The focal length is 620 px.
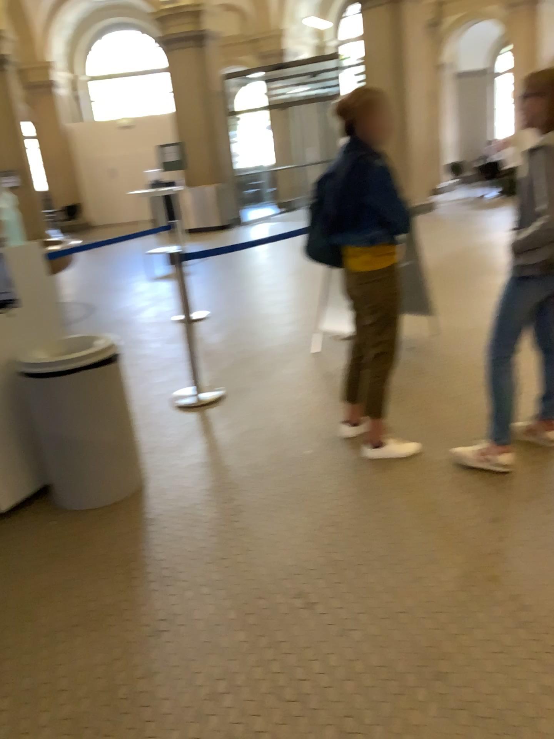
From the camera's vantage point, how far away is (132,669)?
6.22 feet

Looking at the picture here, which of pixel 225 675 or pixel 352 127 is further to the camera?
pixel 352 127

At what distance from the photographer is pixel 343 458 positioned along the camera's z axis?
3.03 m

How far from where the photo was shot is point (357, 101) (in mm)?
2568

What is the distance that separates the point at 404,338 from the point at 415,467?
2.03 meters

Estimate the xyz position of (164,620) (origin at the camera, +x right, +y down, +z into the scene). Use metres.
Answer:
(-0.38, 0.86, 2.09)

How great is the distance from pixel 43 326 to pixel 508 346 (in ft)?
7.22

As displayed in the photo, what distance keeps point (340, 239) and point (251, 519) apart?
1300 mm

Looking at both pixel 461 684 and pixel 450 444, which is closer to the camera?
pixel 461 684

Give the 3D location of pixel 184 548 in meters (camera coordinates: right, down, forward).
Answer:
(-0.37, 0.73, 2.47)

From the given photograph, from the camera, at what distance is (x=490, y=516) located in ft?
8.02

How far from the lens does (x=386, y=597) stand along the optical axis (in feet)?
6.82

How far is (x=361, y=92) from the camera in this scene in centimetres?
259

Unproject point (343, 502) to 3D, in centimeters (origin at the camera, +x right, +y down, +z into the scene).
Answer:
(28, 58, 267)

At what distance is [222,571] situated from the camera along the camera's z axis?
231cm

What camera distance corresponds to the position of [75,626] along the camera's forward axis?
6.91 feet

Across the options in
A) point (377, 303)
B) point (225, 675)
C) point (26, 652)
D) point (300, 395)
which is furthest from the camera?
point (300, 395)

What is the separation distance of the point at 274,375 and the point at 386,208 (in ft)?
6.04

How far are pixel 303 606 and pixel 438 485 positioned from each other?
93 centimetres

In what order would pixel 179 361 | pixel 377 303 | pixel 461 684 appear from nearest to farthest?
pixel 461 684, pixel 377 303, pixel 179 361

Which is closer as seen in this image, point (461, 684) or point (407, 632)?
point (461, 684)

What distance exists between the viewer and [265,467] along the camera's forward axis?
9.98 feet

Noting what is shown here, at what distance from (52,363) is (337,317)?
8.97 feet
